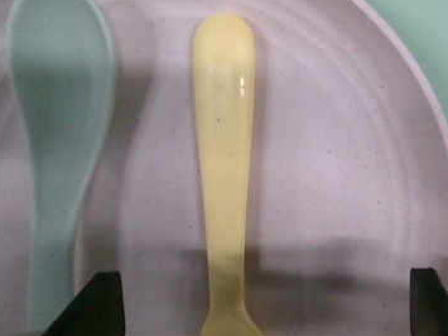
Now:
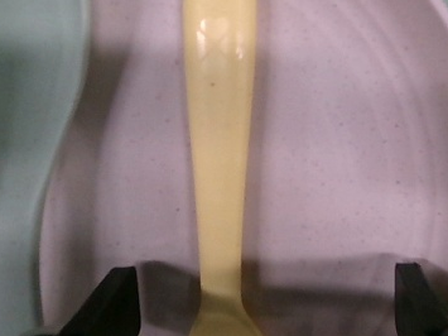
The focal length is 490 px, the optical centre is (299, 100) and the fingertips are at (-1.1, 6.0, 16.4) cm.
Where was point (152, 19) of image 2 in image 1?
[167, 64]
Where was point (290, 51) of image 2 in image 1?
[284, 89]
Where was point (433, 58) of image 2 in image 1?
[404, 96]
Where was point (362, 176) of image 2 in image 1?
[348, 197]
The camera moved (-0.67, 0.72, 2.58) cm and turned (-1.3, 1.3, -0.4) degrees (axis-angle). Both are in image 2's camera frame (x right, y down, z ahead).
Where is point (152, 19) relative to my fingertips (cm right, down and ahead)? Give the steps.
Same point in image 1: (167, 64)
Lens distortion: small
Without the rotation = (167, 64) rotated by (1.3, -1.3, 0.4) degrees = (155, 52)
Disparity in y = 52 - 19 = 33 px
Pixels from centre = 52 - 100 = -48 px
Depth = (focal length * move down - pixels from centre * move ahead) / disparity = (490 * 0.72 - (-48) * 2.58) / 33 = (352.8 - (-123.84)) / 33 = 476.64 / 33 = 14.4 cm
Right of the camera = (x - centre x) * depth / focal length = (152 - 299) * 14.4 / 490 = -4.3 cm
Down from the camera = (y - centre y) * depth / focal length = (19 - 100) * 14.4 / 490 = -2.4 cm
From the fingertips = (right, down, depth) - fingertips = (-4.3, -2.4, 14.4) - (-1.1, 6.0, 16.4) = (-3.2, -8.4, -2.0) cm
Between the fingers? no
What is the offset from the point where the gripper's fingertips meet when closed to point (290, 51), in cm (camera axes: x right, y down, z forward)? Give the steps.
Same point in image 1: (284, 89)
Lens distortion: small
Without the rotation = (284, 89) rotated by (1.3, -1.3, 0.4) degrees = (273, 78)
Disparity in y = 78 - 51 = 27 px
Pixels from centre = 78 - 100 = -22 px
Depth = (focal length * move down - pixels from centre * move ahead) / disparity = (490 * 0.72 - (-22) * 2.58) / 27 = (352.8 - (-56.76)) / 27 = 409.56 / 27 = 15.2 cm
Right of the camera = (x - centre x) * depth / focal length = (290 - 299) * 15.2 / 490 = -0.3 cm
Down from the camera = (y - centre y) * depth / focal length = (51 - 100) * 15.2 / 490 = -1.5 cm
From the fingertips = (right, down, depth) - fingertips = (-0.3, -1.5, 15.2) - (-1.1, 6.0, 16.4) = (0.8, -7.5, -1.2) cm
Between the fingers? no
